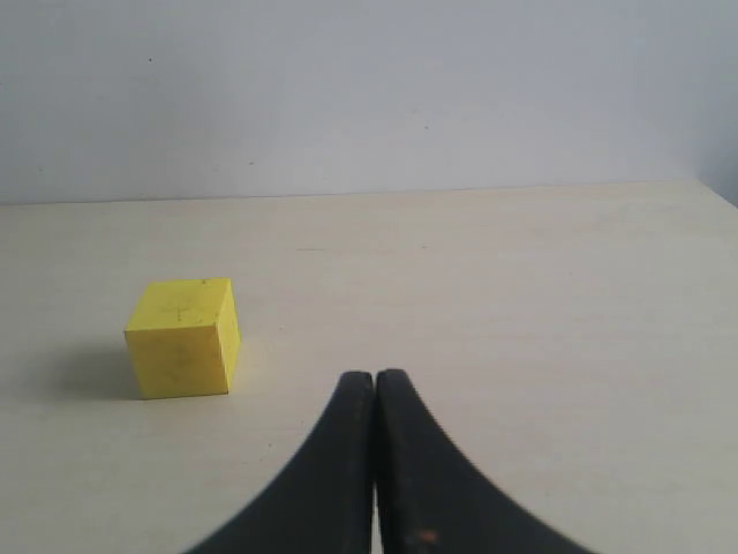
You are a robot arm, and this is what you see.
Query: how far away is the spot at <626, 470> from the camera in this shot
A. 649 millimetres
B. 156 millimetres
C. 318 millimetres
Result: C. 318 millimetres
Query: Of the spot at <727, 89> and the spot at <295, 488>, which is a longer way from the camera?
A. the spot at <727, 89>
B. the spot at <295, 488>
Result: A. the spot at <727, 89>
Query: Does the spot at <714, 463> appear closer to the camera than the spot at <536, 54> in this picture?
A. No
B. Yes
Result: B. Yes
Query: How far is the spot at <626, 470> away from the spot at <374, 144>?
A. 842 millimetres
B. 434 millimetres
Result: B. 434 millimetres
